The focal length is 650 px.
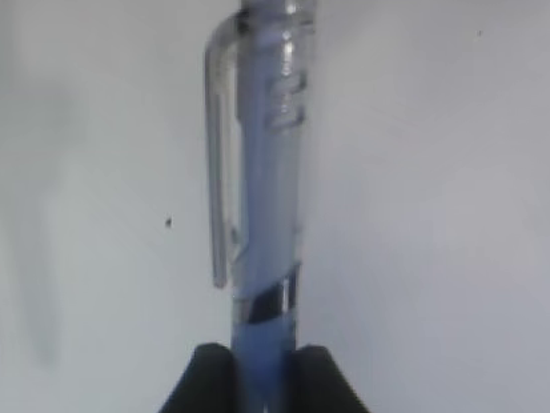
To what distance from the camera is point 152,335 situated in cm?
23.0

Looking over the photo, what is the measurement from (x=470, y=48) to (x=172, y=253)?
0.124 metres

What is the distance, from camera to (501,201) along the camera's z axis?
9.58 inches

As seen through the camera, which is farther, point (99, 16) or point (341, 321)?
point (341, 321)

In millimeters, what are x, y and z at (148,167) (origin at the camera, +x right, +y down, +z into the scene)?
(-42, -13, 218)

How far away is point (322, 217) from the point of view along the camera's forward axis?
232 millimetres

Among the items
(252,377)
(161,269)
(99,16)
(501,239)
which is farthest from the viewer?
(501,239)

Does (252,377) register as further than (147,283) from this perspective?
No

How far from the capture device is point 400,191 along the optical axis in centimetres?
23.5

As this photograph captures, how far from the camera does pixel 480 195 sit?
241 millimetres

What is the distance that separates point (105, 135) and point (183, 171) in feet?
0.091

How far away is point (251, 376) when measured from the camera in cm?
10.4

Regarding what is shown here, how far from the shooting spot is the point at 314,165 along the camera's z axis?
22.8cm

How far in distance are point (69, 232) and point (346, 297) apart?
0.331 feet

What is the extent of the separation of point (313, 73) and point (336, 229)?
0.181ft

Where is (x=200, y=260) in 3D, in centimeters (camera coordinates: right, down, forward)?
(-2.6, 1.9, 22.8)

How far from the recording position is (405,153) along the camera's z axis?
0.764 feet

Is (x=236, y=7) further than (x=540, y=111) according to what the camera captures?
No

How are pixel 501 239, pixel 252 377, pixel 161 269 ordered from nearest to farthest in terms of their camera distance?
pixel 252 377, pixel 161 269, pixel 501 239

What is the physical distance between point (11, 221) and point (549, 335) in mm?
203

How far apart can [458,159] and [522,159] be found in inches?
0.95

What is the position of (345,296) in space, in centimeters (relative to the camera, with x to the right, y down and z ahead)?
(2.6, 3.3, 24.0)

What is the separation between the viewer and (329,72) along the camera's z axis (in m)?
0.222
